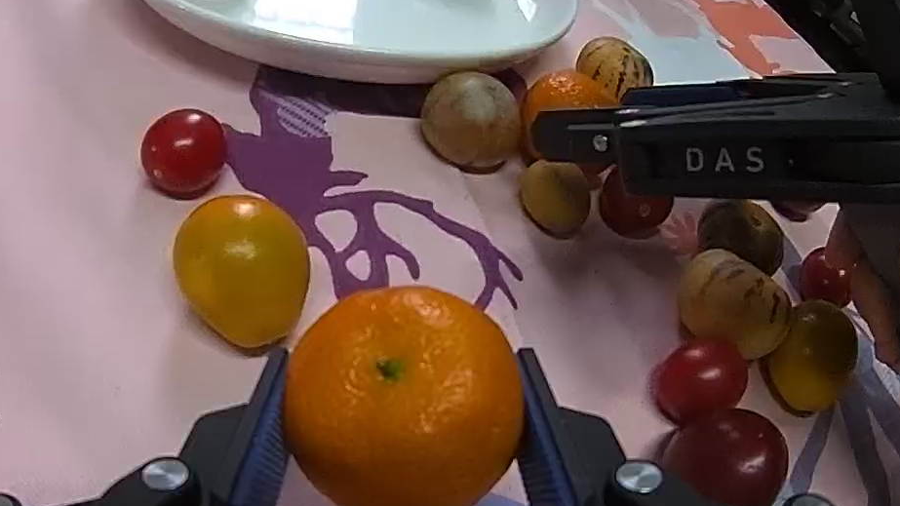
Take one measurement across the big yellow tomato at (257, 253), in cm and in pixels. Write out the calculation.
Actual size ≈ 3.7 cm
Edges: (197, 314), (292, 220)
Size in the image = √((292 - 197)² + (314 - 220)²) = 134 px
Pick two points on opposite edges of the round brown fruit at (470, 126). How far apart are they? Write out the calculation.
Actual size ≈ 3.8 cm
Edges: (470, 71), (470, 169)
Size in the image = 169 - 71 = 98 px
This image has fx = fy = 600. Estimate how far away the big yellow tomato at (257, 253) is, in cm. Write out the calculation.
Depth = focal length × actual size / size in the image = 600 × 3.7 / 134 = 16.6 cm
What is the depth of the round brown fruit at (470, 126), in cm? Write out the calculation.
Depth = focal length × actual size / size in the image = 600 × 3.8 / 98 = 23.3 cm
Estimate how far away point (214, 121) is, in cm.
19.9
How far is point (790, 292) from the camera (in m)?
0.235
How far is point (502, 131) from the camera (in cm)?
22.7
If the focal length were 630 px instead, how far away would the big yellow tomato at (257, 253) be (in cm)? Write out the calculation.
Depth = focal length × actual size / size in the image = 630 × 3.7 / 134 = 17.4 cm
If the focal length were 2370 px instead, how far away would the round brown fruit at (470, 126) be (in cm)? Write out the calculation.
Depth = focal length × actual size / size in the image = 2370 × 3.8 / 98 = 91.9 cm
